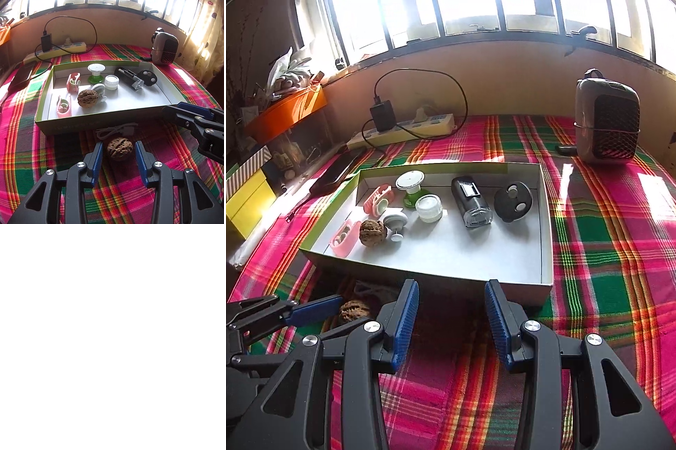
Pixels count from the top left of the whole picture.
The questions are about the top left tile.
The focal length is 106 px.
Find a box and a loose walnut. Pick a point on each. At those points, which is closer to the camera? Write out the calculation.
Box: at (101, 120), depth ≈ 13.0 cm
Loose walnut: at (119, 151), depth ≈ 10.9 cm
Compare the depths: 10.9 < 13.0
Closer to the camera: loose walnut
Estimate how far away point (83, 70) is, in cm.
20.8
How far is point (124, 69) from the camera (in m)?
0.223
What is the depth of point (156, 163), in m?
0.077
